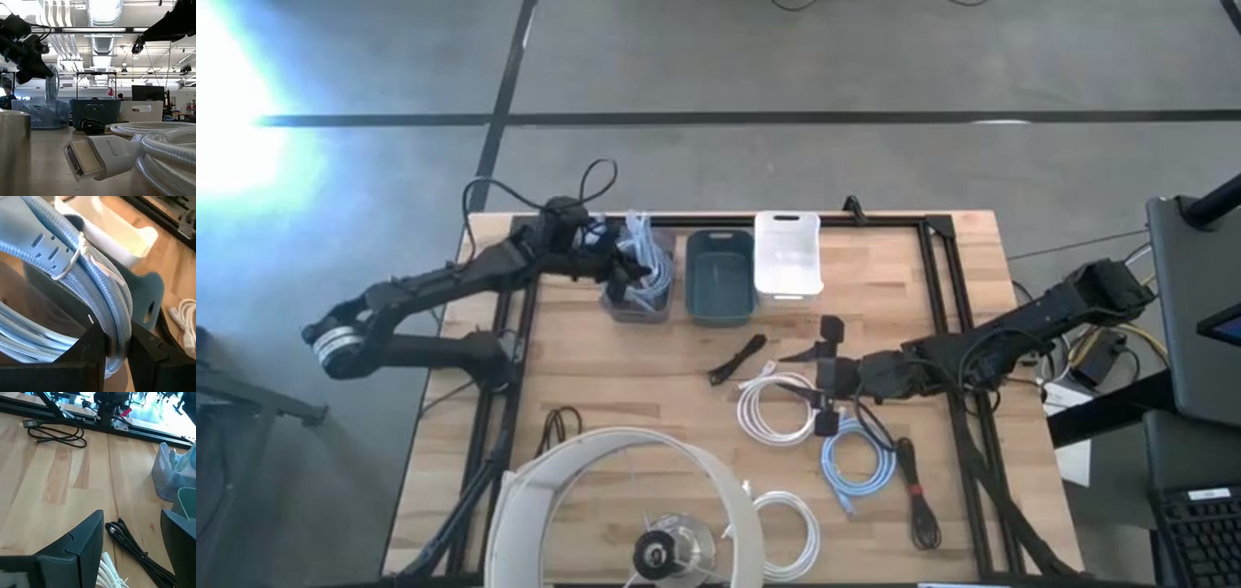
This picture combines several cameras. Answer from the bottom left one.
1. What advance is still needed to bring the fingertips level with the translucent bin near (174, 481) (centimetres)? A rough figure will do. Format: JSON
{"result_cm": 28}
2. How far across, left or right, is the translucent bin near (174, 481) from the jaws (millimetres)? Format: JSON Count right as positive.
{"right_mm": 112}
